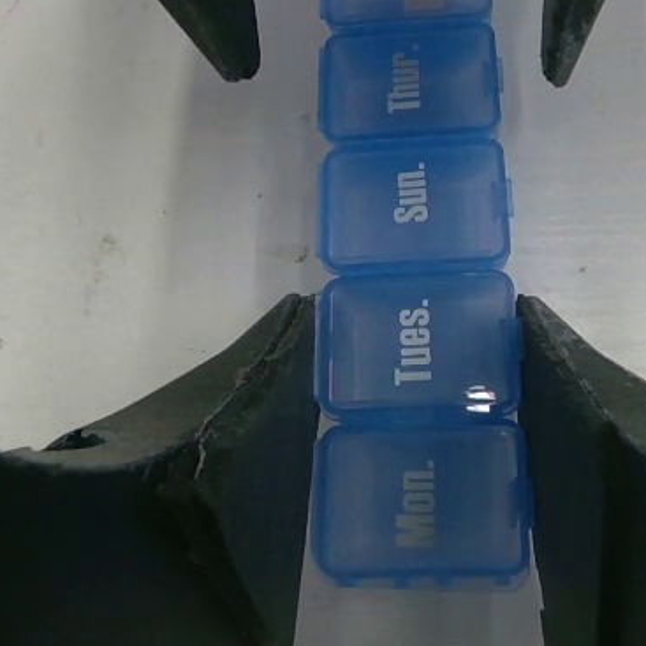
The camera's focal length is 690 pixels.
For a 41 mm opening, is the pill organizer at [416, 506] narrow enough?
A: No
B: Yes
B

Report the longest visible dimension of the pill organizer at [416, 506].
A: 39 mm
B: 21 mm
A

